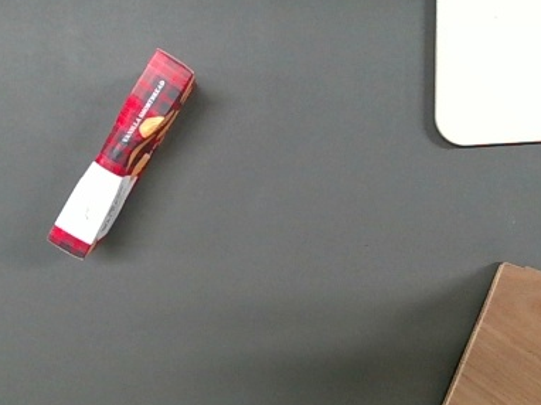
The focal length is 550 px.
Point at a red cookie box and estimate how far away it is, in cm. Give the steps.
Pixel: (122, 155)
Opposite edges: (66, 252), (178, 62)
Span in pixels = sqrt((178 - 66)**2 + (252 - 62)**2) = 221 px
Physical span ~ 20.9 cm
Depth = focal length * physical span / span in pixels = 550 * 20.9 / 221 = 52.0 cm
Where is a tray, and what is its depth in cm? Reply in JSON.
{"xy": [528, 106], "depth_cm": 60.6}
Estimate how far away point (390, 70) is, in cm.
60.0
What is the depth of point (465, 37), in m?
0.592
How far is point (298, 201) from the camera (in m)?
0.624
